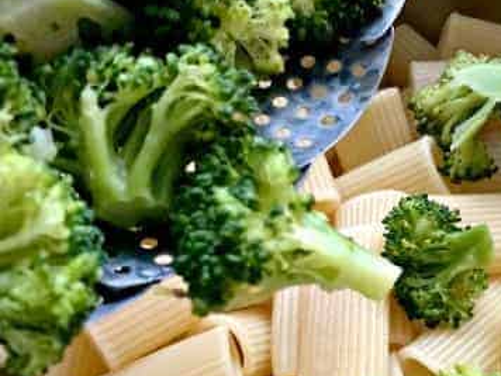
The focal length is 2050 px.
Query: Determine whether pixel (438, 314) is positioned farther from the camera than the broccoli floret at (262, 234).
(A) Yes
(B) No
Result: A
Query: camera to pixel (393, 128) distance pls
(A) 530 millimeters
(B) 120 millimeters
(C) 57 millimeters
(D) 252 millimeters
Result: A
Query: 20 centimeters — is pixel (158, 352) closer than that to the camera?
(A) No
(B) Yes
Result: A
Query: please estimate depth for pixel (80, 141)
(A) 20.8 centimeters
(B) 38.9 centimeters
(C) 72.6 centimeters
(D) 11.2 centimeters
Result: B
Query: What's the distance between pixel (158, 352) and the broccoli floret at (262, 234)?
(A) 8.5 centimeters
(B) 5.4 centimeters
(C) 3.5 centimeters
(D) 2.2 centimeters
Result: A
